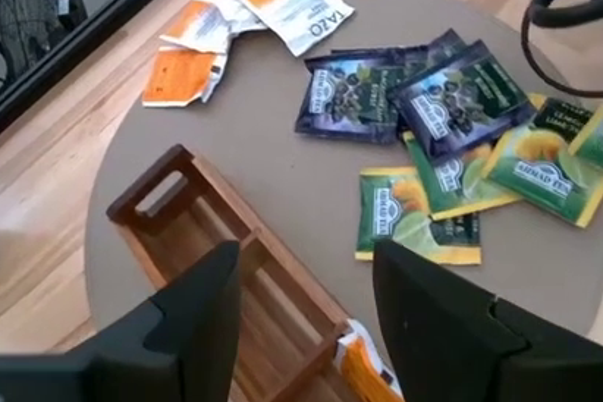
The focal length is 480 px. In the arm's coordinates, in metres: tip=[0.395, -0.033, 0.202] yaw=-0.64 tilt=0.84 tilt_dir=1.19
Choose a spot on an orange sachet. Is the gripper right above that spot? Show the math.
Orange sachet: at (363, 364)
Going straight down, the gripper lands at: (368, 343)
Error right in the picture ≈ -0.005 m
Error up in the picture ≈ -0.009 m
Picture right, in the arm's axes = (cos(yaw), sin(yaw)) = (cos(-0.64), sin(-0.64)) = (0.802, -0.597)
Picture up, in the arm's axes = (-sin(yaw), cos(yaw)) = (0.597, 0.802)
Move = error right · picture right + error up · picture up = -0.005 · (0.802, -0.597) + (-0.009) · (0.597, 0.802) = (-0.009, -0.004) m
Goal = tip + move = (0.395, -0.033) + (-0.009, -0.004) = (0.386, -0.037) m
Distance to move = √((-0.009)² + (-0.004)²) = 0.010 m
Lined up (within 0.02 m)? 0.010 < 0.02, so yes
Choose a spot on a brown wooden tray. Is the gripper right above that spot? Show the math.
Brown wooden tray: at (279, 319)
Going straight down, the gripper lands at: (368, 343)
Error right in the picture ≈ -0.061 m
Error up in the picture ≈ 0.025 m
Picture right, in the arm's axes = (cos(yaw), sin(yaw)) = (cos(-0.64), sin(-0.64)) = (0.802, -0.597)
Picture up, in the arm's axes = (-sin(yaw), cos(yaw)) = (0.597, 0.802)
Move = error right · picture right + error up · picture up = -0.061 · (0.802, -0.597) + 0.025 · (0.597, 0.802) = (-0.034, 0.056) m
Goal = tip + move = (0.395, -0.033) + (-0.034, 0.056) = (0.361, 0.023) m
Distance to move = √((-0.034)² + 0.056²) = 0.066 m
Lined up (within 0.02 m)? 0.066 ≥ 0.02, so no
